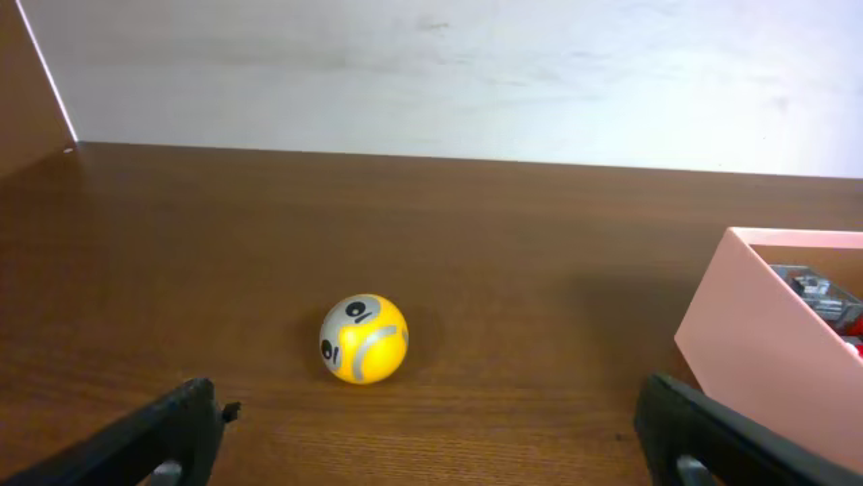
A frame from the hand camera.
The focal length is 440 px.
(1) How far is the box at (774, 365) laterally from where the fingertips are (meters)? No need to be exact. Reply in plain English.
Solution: Around 0.19 m right.
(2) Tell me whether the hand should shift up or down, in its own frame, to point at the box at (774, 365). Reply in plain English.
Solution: Move down.
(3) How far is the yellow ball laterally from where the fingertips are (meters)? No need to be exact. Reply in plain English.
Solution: Around 0.04 m left.
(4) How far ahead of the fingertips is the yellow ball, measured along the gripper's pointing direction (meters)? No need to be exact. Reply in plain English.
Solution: The yellow ball: 0.15 m.
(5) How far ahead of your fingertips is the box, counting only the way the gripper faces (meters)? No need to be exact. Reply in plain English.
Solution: It's 0.11 m.
